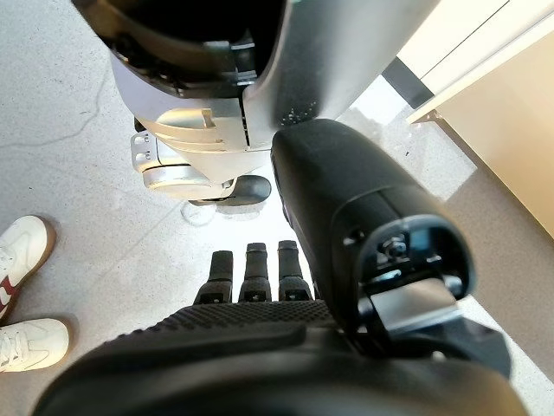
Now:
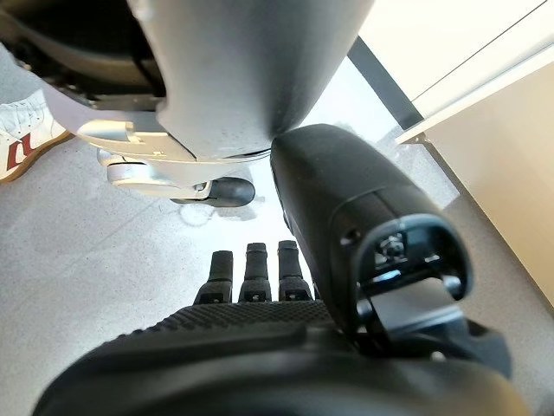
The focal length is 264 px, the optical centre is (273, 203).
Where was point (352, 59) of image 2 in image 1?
hidden
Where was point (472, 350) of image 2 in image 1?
on the gripper
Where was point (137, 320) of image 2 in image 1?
hidden
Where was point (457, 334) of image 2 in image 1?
on the gripper
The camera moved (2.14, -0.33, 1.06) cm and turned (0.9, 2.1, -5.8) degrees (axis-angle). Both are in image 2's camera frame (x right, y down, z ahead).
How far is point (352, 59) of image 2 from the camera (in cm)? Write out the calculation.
Match in image 1: hidden, so can't triangulate
Estimated depth ≈ 85.6 cm
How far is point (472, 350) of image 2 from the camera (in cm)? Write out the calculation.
Match in image 1: it moves with the camera, so can't triangulate
Estimated depth ≈ 4.9 cm
